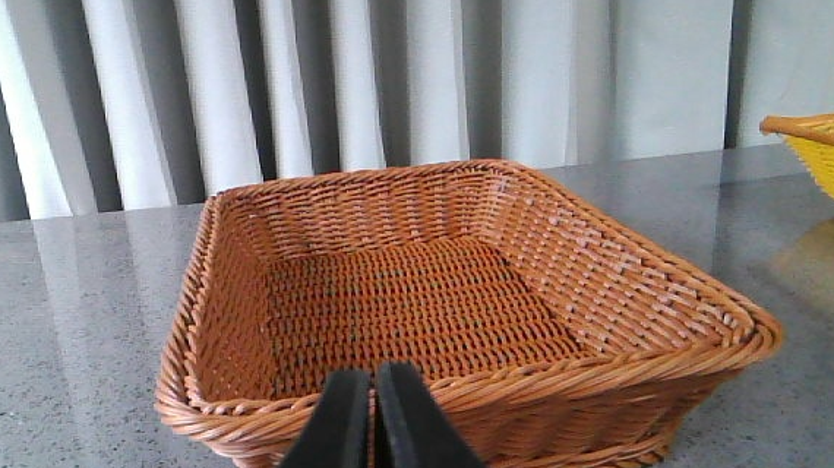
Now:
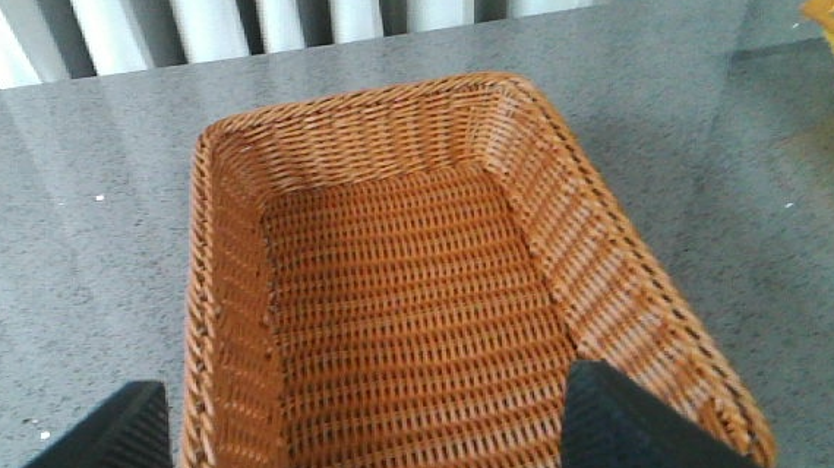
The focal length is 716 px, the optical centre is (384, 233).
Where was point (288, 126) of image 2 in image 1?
[296, 196]
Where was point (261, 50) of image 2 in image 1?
hidden
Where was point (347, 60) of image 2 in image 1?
hidden
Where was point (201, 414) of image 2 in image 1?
[188, 326]
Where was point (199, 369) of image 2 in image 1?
[191, 303]
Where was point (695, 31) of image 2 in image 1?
[673, 175]
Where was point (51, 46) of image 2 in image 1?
[87, 184]
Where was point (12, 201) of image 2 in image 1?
[25, 280]
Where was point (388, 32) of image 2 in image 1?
hidden
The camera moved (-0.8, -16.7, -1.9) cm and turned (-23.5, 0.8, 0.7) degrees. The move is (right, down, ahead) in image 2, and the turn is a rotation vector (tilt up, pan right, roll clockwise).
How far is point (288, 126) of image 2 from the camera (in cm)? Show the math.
In image 1: (296, 196)
Lens distortion: small
Corrected for the turn = (296, 196) rotated by (23.5, -0.8, -0.7) degrees = (272, -122)
Disparity in y = -122 - 126 = -248 px
Pixels from centre = -122 - 233 = -355 px
Depth = (focal length × move down - pixels from centre × move ahead) / disparity = (716 × (-16.7) - (-355) × (-1.9)) / (-248) = (-11957.2 - 674.5) / (-248) = -12631.7 / (-248) = 50.9 cm
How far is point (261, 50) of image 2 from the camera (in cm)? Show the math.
In image 1: hidden, so can't triangulate
Estimated depth ≈ 73.4 cm
